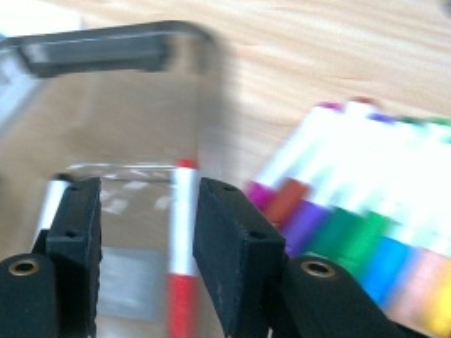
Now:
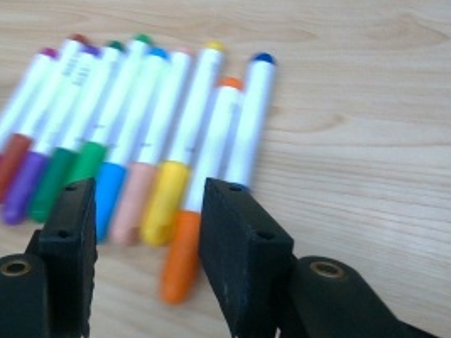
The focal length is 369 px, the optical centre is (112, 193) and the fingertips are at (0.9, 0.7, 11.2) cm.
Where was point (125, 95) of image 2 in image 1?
[417, 178]
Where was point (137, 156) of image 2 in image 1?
[423, 242]
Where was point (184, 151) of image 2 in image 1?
out of view
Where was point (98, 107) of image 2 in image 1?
[386, 182]
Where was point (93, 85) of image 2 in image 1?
[381, 157]
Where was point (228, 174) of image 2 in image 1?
out of view
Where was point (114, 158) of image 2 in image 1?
[397, 235]
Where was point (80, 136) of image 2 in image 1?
[364, 203]
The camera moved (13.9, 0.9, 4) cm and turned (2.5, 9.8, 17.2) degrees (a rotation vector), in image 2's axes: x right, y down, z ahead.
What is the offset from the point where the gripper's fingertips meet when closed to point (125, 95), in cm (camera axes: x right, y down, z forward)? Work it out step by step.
In image 1: (417, 178)
Lens distortion: small
Corrected for the turn = (417, 178) rotated by (-2.5, -9.8, -17.2) degrees = (310, 124)
Shift in x = 310 − 125 = 185 px
Pixels from centre = 310 − 112 = 198 px
Depth = (focal length × move right − pixels from centre × move ahead) ÷ shift = (369 × 13.9 − 198 × 4) ÷ 185 = (5129.1 − 792) ÷ 185 = 4337.1 ÷ 185 = 23.4 cm
Right of the camera = (x − centre x) × depth ÷ focal length = (125 − 112) × 23.4 ÷ 369 = 0.8 cm
Down from the camera = (y − centre y) × depth ÷ focal length = (95 − 193) × 23.4 ÷ 369 = -6.2 cm
From the fingertips = (right, down, depth) − fingertips = (0.8, -6.2, 23.4) − (0.9, 0.7, 11.2) = (-0.1, -6.9, 12.2) cm
Between the fingers? no
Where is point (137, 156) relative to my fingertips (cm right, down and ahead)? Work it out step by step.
In image 1: (423, 242)
Lens distortion: small
Corrected for the turn = (423, 242) rotated by (-2.5, -9.8, -17.2) degrees = (331, 177)
Shift in x = 331 − 137 = 194 px
Pixels from centre = 331 − 112 = 219 px
Depth = (focal length × move right − pixels from centre × move ahead) ÷ shift = (369 × 13.9 − 219 × 4) ÷ 194 = (5129.1 − 876) ÷ 194 = 4253.1 ÷ 194 = 21.9 cm
Right of the camera = (x − centre x) × depth ÷ focal length = (137 − 112) × 21.9 ÷ 369 = 1.5 cm
Down from the camera = (y − centre y) × depth ÷ focal length = (156 − 193) × 21.9 ÷ 369 = -2.2 cm
From the fingertips = (right, down, depth) − fingertips = (1.5, -2.2, 21.9) − (0.9, 0.7, 11.2) = (0.6, -2.9, 10.7) cm
Between the fingers? no
